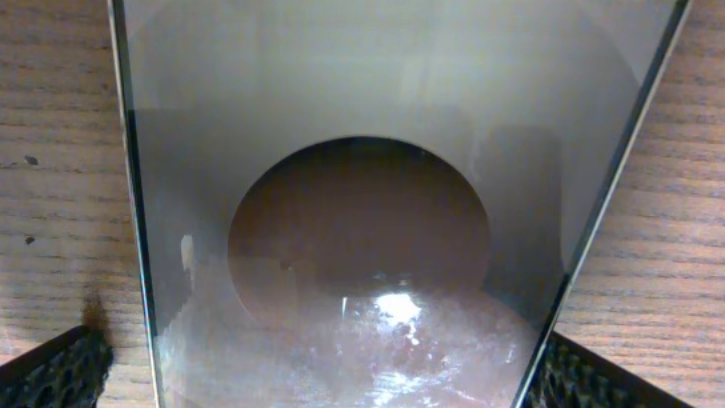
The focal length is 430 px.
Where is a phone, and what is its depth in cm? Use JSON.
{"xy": [384, 107], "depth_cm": 7.0}
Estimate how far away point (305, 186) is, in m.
0.076
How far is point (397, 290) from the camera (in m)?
0.084
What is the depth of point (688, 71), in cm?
7.2
